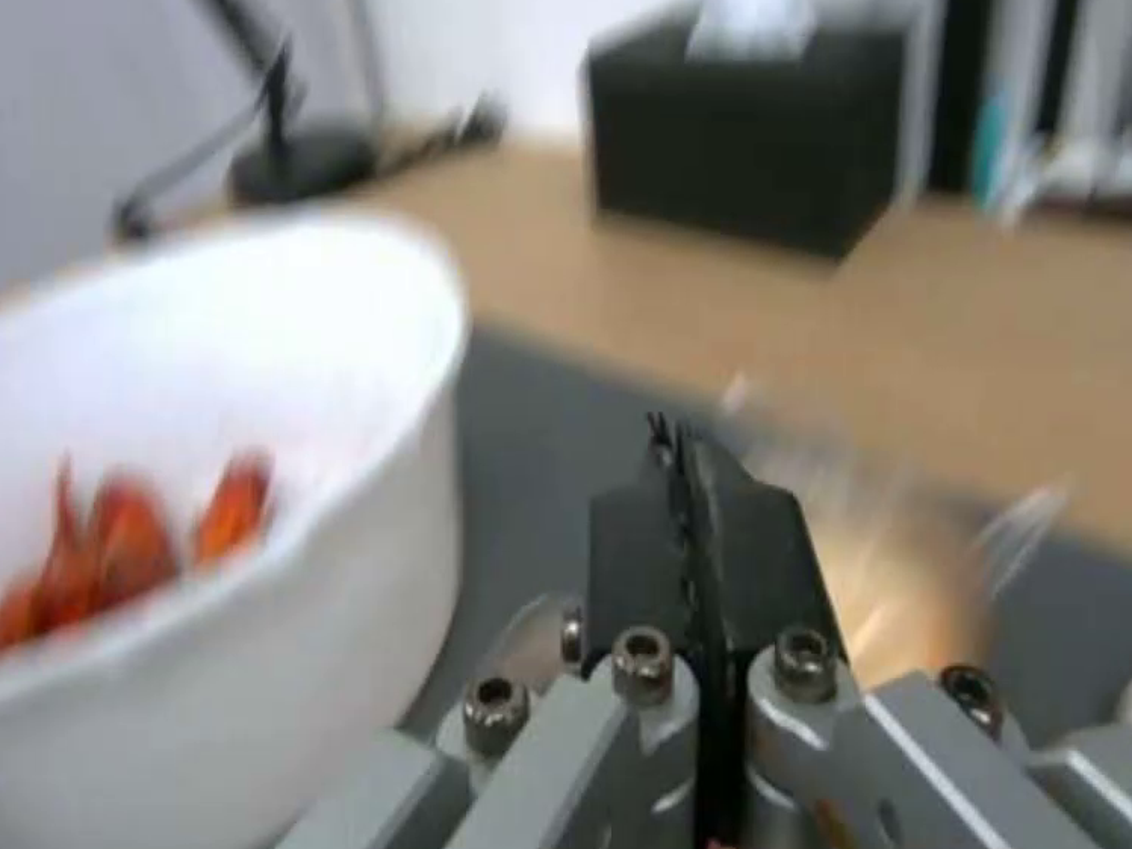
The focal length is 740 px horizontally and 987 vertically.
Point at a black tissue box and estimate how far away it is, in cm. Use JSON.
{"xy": [775, 152], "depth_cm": 49.4}
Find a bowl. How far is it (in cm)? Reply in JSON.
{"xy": [99, 772], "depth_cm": 19.1}
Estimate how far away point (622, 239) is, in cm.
56.0
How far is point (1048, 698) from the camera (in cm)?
24.4
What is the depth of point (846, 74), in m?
0.46
